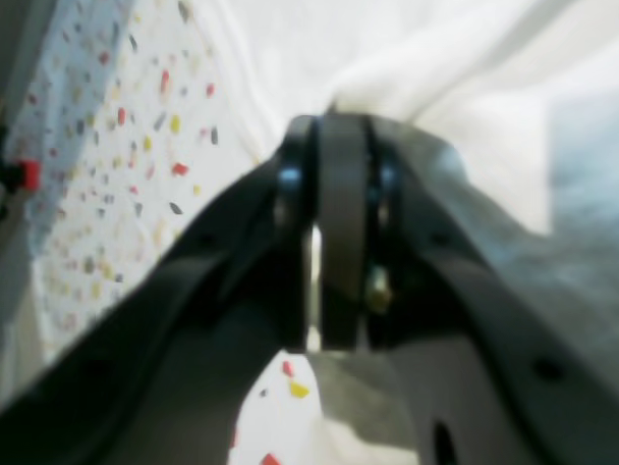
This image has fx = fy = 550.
Find the depth of the point at (411, 221). In metres, please. Roughly 0.092 meters.
Guess how far the point at (163, 378) is from the lens. In metres, please. Roughly 0.068 meters.
Depth of the point at (468, 208) from the viewer in metres? Roughly 0.141 meters.
Where along the depth axis is the point at (393, 461), counting from the camera in metres? Roughly 0.182 meters.
please estimate depth for the point at (103, 175)
In metres, please. Roughly 0.393 meters.
How far would I have to move to get from the point at (163, 378) to the point at (468, 208) in a straight line in metres? Roughly 0.096 meters.
